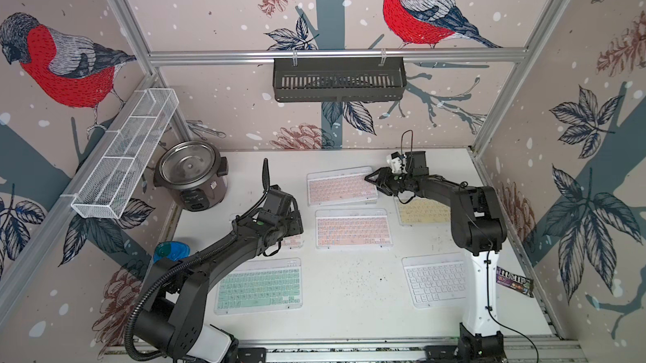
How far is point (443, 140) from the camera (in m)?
1.249
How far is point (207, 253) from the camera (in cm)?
52.0
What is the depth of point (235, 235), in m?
0.598
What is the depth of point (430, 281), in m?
0.881
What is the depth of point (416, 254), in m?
0.935
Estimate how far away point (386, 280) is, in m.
0.886
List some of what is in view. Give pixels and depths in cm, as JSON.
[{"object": "white keyboard", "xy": [433, 279], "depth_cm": 88.3}, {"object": "green keyboard", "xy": [262, 285], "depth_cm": 87.9}, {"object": "blue lidded container", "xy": [174, 250], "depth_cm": 84.8}, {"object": "white wire mesh shelf", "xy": [104, 193], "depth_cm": 70.9}, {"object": "steel rice cooker pot", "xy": [196, 179], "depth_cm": 91.7}]
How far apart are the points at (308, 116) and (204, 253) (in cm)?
75.0
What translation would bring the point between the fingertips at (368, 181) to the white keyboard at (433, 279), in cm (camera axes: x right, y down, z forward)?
16.3, 28.8, -19.4
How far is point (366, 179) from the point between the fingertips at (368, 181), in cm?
3.1
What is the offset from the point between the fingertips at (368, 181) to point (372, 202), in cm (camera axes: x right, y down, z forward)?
1.2, 7.4, -1.4
